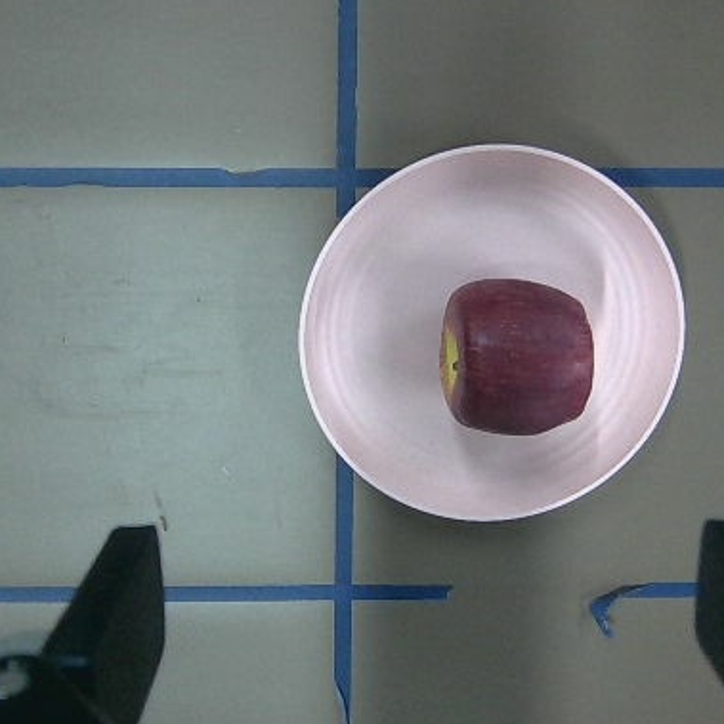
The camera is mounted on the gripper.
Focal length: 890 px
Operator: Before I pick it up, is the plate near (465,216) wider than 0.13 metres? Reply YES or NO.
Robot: YES
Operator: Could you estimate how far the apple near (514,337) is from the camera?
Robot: Looks like 0.403 metres.
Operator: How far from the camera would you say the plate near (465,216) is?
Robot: 0.464 metres or so.
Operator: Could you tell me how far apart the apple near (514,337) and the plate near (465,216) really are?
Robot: Straight line: 0.088 metres.
